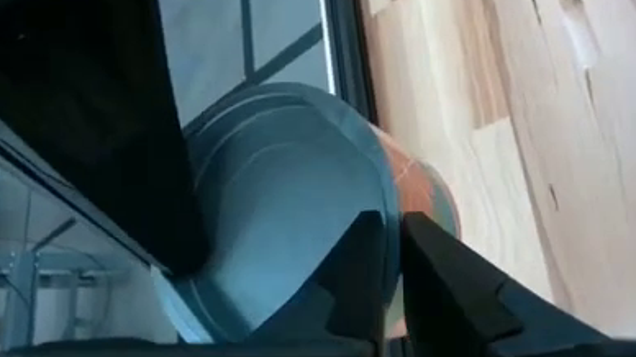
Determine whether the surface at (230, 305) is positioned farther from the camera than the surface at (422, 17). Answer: No
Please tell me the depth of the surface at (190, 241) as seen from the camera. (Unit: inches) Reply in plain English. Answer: Roughly 4.7 inches.
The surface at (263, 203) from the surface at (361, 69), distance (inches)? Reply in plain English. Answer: My estimate is 10.8 inches.
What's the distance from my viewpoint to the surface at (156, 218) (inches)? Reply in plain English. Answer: Its depth is about 4.5 inches.
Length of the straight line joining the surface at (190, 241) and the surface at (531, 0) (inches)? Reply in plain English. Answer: About 9.7 inches.
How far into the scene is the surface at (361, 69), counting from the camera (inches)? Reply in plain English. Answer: Roughly 14.9 inches.
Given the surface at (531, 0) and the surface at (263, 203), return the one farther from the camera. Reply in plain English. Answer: Looks like the surface at (531, 0).
